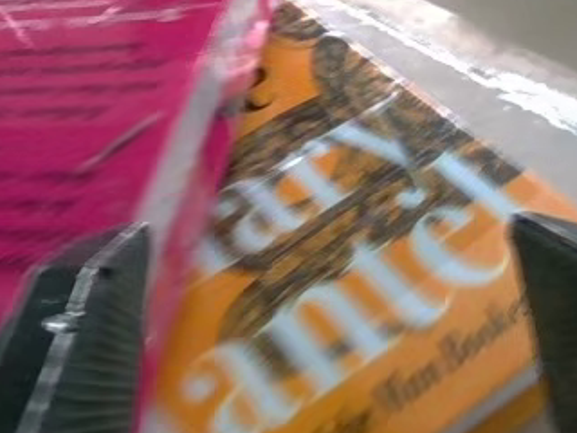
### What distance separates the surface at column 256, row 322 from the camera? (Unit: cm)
15.5

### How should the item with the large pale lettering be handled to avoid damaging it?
Grip it gently but firmly by its edges so the cover doesn't bend or tear.

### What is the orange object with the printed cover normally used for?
Reading

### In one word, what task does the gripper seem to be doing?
Grasping

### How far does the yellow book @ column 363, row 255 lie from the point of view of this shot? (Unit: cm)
16.3

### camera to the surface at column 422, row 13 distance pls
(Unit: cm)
25.4

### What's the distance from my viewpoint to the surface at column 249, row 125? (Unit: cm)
20.0

